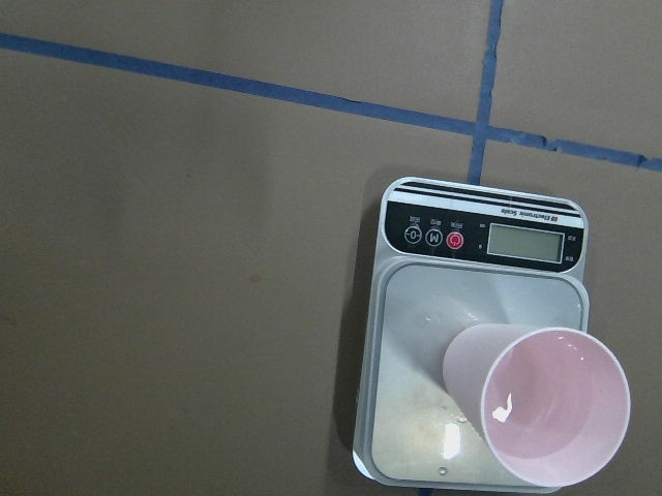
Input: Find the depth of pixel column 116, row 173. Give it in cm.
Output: approximately 32.3 centimeters
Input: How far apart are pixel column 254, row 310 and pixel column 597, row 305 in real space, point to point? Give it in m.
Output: approximately 0.253 meters
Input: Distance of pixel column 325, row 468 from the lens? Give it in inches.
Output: approximately 13.4 inches
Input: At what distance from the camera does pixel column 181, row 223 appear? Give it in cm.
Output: approximately 32.8 centimeters
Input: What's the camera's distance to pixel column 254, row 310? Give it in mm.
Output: approximately 334 millimeters
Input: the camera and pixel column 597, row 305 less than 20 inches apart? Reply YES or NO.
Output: YES
